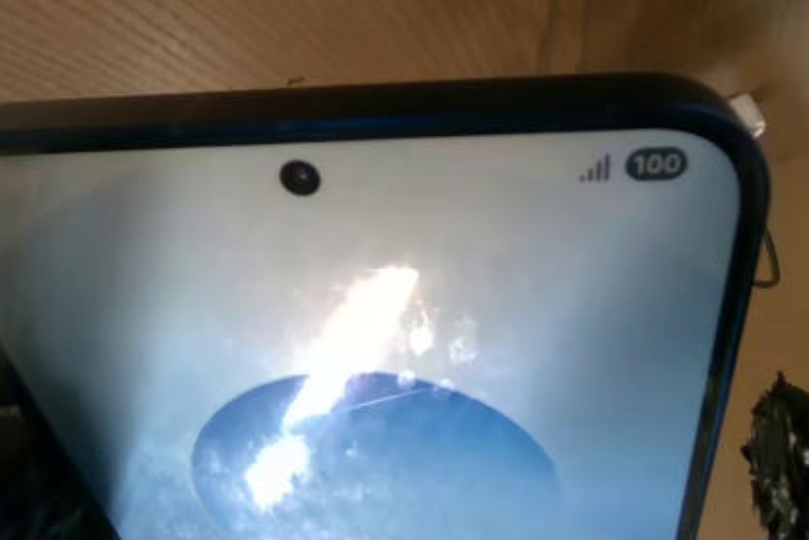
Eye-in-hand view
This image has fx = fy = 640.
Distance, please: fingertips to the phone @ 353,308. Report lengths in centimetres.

I estimate 3.6 cm.

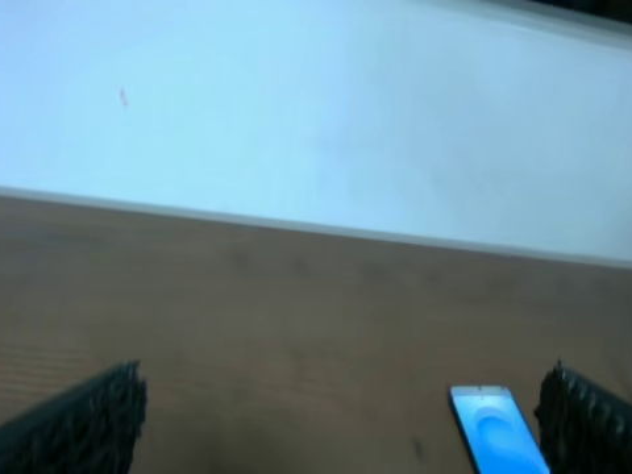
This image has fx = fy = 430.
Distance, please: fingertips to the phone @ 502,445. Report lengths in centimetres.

I estimate 40.0 cm.

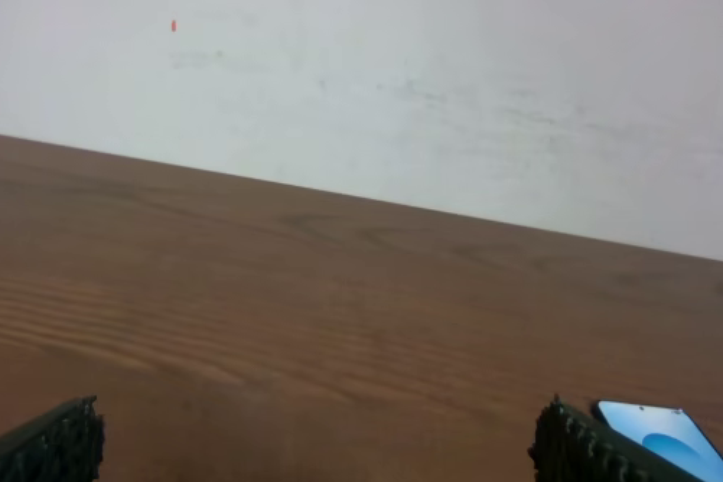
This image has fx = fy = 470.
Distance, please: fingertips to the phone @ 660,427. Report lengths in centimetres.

I estimate 35.7 cm.

